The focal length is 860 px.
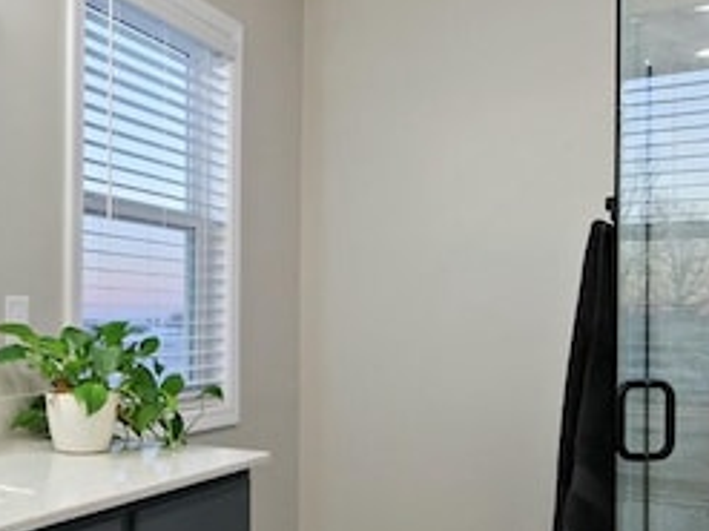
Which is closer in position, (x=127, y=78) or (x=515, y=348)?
(x=127, y=78)

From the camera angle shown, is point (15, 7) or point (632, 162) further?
point (632, 162)

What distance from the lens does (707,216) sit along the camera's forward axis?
2.57m

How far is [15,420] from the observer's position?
1843mm

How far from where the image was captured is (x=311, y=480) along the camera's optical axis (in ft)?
10.9

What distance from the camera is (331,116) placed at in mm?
3395

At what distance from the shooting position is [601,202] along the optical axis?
3.00 m

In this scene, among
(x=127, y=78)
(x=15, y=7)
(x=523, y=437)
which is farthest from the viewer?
(x=523, y=437)

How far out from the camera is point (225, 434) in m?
2.80

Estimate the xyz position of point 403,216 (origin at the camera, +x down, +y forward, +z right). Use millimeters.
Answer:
(-172, 3256, 152)

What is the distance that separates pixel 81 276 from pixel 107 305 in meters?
0.18

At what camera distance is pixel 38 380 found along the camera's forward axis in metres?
1.96

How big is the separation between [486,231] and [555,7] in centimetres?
76

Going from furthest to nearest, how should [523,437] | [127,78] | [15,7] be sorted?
1. [523,437]
2. [127,78]
3. [15,7]

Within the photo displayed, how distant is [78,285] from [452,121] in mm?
1576

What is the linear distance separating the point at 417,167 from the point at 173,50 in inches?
39.8

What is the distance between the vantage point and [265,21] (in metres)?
3.17

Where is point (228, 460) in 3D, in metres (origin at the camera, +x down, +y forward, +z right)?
(0.39, 1.70, -0.26)

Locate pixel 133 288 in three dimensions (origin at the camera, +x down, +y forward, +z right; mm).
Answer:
(66, 2455, -649)

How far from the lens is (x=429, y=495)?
3145 millimetres

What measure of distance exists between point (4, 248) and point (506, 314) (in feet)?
5.80

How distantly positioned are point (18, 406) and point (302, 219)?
5.60 ft

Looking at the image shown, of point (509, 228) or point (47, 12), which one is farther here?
point (509, 228)
